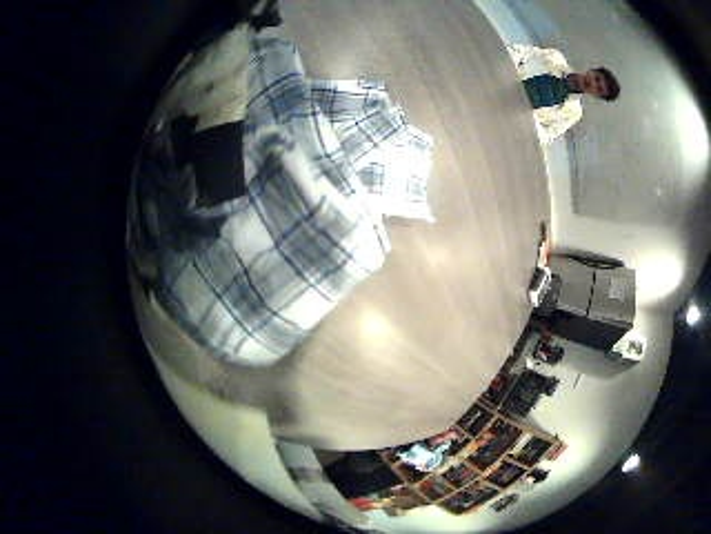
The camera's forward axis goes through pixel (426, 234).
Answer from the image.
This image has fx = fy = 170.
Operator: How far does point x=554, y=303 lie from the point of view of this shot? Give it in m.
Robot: ~1.268 m
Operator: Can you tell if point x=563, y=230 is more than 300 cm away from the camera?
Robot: nope
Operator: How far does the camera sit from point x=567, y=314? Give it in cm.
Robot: ~136.3 cm
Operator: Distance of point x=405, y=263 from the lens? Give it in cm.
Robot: ~21.5 cm
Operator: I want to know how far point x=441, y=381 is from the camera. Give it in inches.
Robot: ~12.1 in
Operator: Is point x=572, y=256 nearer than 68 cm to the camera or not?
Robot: nope
